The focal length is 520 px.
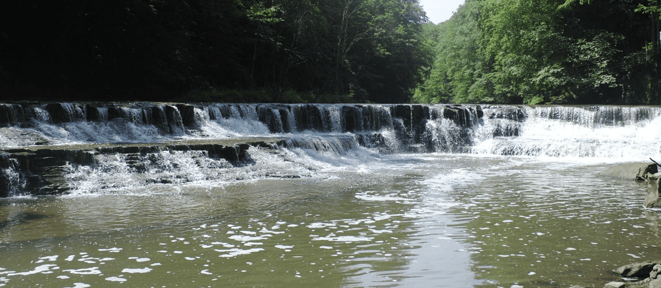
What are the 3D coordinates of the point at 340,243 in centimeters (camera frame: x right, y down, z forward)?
(10, 103, 534)

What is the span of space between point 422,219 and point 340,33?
25.6 meters

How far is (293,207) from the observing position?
7.72m

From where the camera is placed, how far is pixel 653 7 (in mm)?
23438

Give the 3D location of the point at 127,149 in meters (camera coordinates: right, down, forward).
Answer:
(-4.31, 0.11, 11.02)

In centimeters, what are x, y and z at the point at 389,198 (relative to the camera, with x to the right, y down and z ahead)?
(97, 90, 850)

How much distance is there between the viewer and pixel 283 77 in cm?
2930

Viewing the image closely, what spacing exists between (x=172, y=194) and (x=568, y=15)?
2639 centimetres

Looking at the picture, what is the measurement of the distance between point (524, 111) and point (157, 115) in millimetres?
14197

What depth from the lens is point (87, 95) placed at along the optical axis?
20141 millimetres

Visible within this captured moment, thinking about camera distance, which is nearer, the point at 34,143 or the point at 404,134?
the point at 34,143

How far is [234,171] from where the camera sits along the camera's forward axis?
1156 centimetres

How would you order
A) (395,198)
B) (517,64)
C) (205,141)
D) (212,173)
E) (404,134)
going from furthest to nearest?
(517,64) → (404,134) → (205,141) → (212,173) → (395,198)

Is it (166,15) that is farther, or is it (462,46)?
(462,46)

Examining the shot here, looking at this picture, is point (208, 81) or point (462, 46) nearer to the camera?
point (208, 81)

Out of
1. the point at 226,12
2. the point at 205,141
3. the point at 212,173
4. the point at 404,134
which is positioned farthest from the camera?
the point at 226,12

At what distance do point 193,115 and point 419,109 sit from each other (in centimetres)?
911

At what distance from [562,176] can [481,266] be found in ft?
26.6

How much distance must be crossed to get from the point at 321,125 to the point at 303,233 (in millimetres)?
14000

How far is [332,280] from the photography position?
4129 mm

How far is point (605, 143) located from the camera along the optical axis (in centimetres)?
1691

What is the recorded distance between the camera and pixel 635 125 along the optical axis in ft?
63.5

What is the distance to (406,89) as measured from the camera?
37.8 meters
